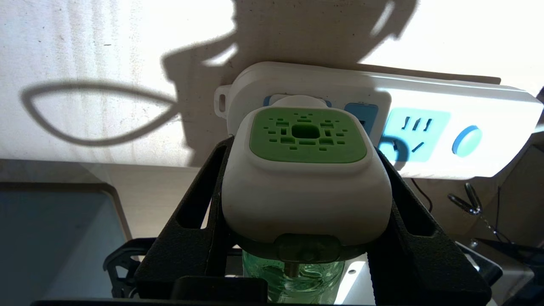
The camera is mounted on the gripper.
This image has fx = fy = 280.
The point at (5, 235) appears at a camera distance of 104.0 cm.
The camera sees the point at (297, 136) at a depth of 9.1 cm.
The depth at the point at (471, 154) is 16.5 cm.
From the viewpoint of this photo, the point at (145, 27) is 14.7 cm away.
Of the point at (119, 274) and the point at (409, 108), the one sitting further away is the point at (119, 274).
The estimated distance from the point at (471, 154) to the point at (119, 274) is 41.9 cm.
